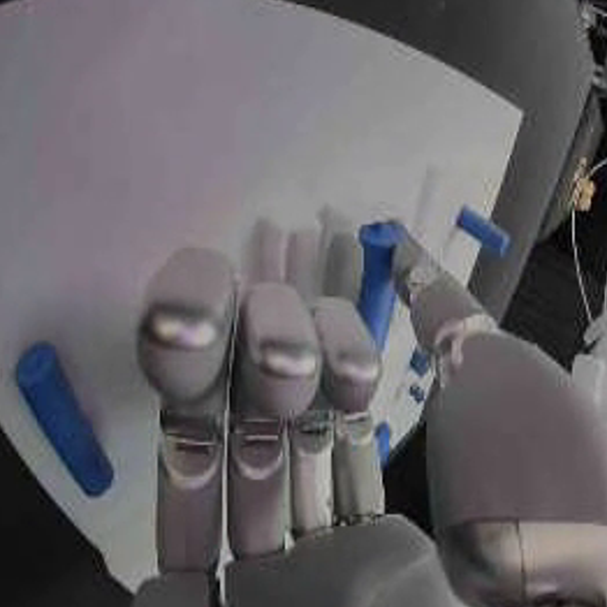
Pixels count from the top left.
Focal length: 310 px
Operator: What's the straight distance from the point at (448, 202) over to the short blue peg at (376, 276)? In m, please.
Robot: Somewhere around 0.11 m.
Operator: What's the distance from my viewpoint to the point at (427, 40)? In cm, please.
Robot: The point at (427, 40) sits about 13 cm away.
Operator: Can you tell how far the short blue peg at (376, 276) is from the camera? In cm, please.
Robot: The depth is 14 cm.
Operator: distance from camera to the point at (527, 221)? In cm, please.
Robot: That's 42 cm.
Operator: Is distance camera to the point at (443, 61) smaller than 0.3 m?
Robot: yes
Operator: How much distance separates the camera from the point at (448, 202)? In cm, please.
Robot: Approximately 21 cm.
